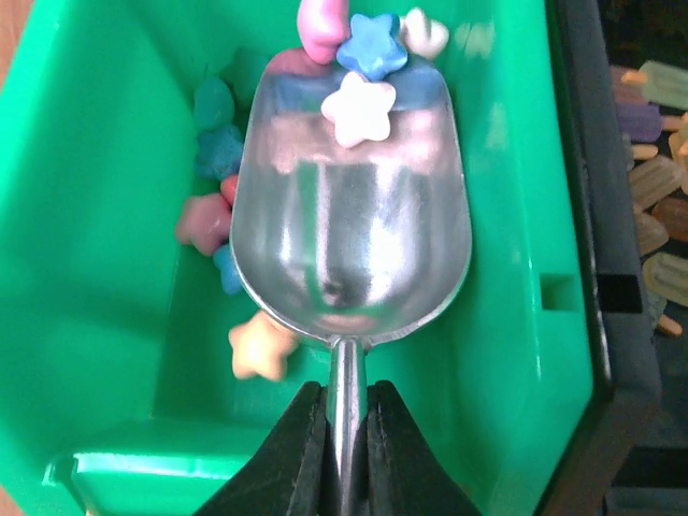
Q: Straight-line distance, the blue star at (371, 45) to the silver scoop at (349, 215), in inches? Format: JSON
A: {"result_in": 2.2}
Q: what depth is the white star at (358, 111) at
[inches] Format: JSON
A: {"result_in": 5.2}
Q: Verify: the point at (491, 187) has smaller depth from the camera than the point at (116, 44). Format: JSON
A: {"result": true}
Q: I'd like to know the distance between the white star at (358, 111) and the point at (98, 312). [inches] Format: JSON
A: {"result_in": 3.7}
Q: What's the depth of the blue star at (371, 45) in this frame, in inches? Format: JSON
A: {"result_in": 5.3}
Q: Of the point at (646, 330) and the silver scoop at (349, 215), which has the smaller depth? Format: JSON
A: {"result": "point at (646, 330)"}
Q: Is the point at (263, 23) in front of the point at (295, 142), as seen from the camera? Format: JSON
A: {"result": false}
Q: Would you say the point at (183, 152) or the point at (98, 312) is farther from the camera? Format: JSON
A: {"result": "point at (183, 152)"}
